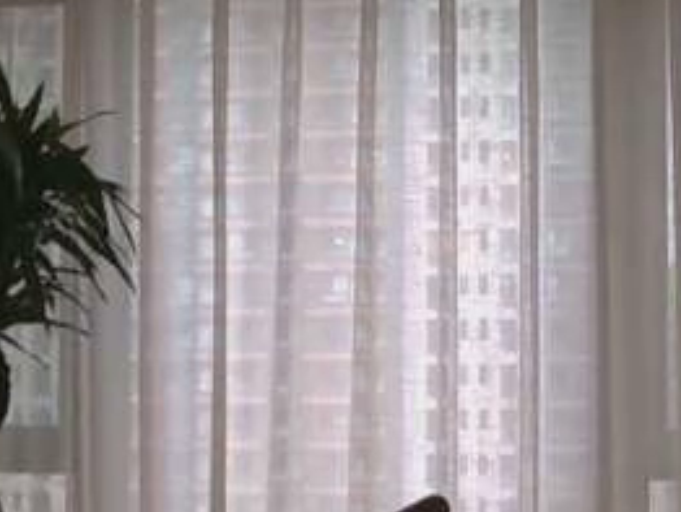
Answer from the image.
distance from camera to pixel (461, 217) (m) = 2.57
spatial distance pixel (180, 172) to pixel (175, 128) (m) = 0.11
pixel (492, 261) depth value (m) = 2.55
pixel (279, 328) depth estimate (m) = 2.56
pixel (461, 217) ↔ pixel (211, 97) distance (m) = 0.70
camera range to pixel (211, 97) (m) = 2.67
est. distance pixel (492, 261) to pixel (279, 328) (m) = 0.55
